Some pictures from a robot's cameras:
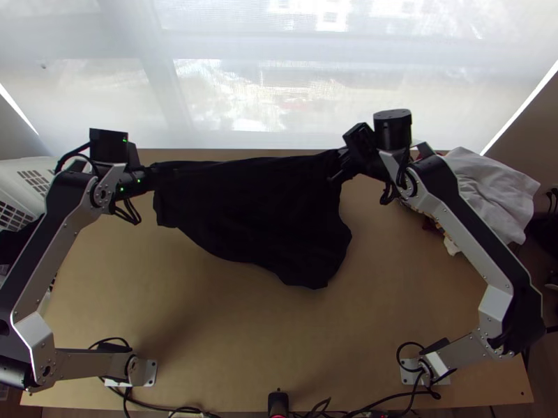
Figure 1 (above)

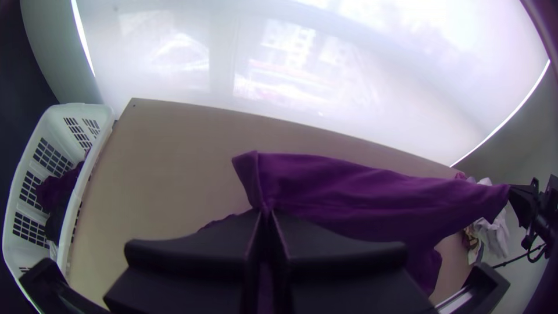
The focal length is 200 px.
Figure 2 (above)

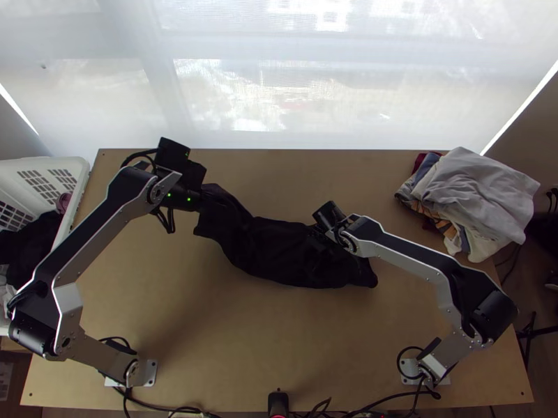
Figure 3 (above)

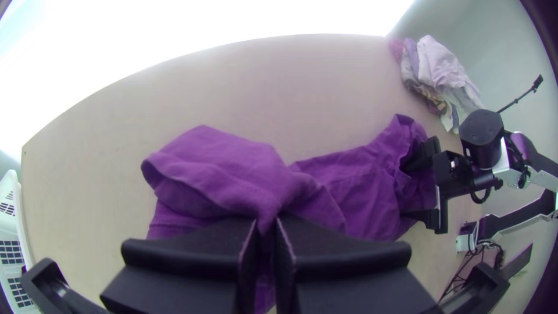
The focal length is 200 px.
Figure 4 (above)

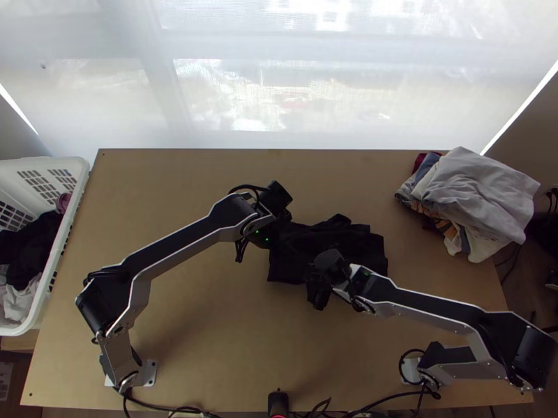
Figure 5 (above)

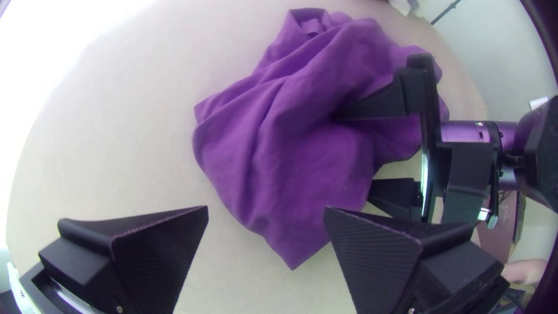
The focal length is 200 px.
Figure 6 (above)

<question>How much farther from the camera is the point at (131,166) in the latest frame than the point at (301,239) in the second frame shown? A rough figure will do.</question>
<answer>0.13 m</answer>
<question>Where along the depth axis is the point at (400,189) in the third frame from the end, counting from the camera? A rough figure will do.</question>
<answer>0.27 m</answer>
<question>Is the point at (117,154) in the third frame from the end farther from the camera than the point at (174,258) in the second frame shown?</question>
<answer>yes</answer>
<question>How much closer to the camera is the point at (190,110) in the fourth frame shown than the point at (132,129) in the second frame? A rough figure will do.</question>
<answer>0.08 m</answer>
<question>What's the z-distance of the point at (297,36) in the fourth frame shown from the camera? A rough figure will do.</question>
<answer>0.39 m</answer>
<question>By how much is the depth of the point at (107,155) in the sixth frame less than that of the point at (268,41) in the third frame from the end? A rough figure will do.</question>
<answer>0.18 m</answer>
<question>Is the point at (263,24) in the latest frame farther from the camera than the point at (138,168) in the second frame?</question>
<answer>no</answer>
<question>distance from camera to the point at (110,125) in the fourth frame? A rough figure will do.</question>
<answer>0.25 m</answer>
